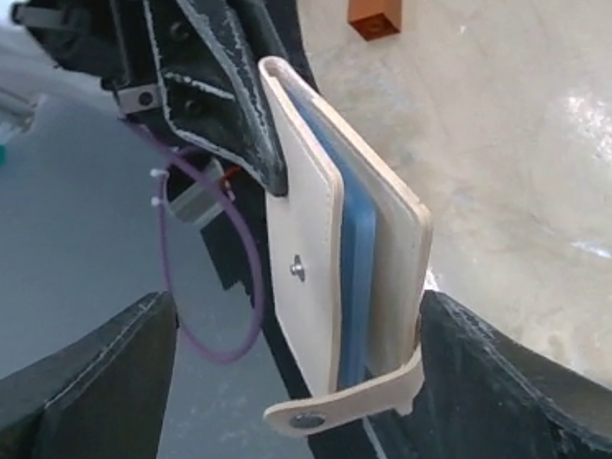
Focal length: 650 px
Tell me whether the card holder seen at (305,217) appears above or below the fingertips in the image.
Above.

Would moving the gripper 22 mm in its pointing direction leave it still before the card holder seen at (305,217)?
Yes.

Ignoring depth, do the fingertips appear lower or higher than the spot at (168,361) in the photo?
Higher.

